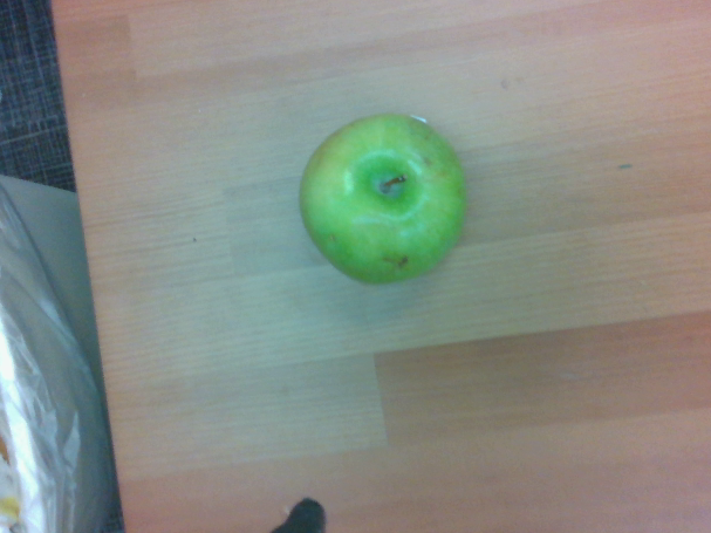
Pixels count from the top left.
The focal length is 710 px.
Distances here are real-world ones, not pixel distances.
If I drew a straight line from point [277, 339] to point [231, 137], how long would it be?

9.2 cm.

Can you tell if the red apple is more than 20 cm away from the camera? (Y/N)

Not found.

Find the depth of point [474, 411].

31.3 cm.

